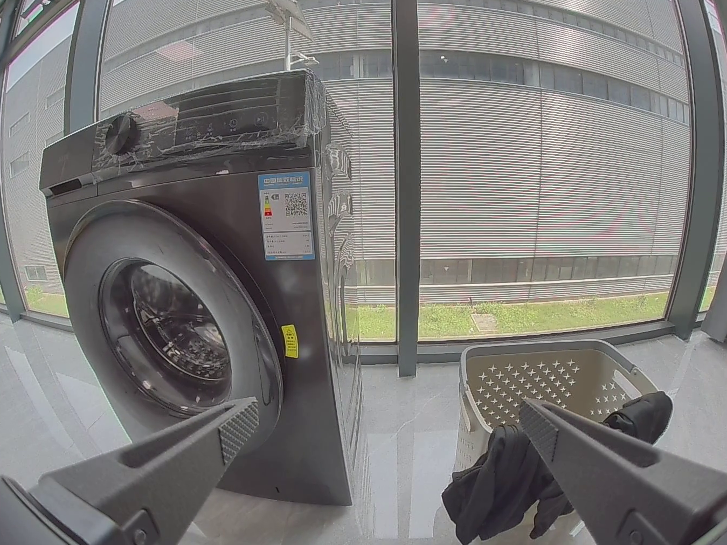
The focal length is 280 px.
The garment @ <486, 498> and the blue-and-white label @ <285, 199> sit about 50.1 cm from each other.
The distance between the lens and the garment @ <486, 498> is 31.6 cm.
The true length of the blue-and-white label @ <285, 199>, not its pixel size, is 10.7 cm.
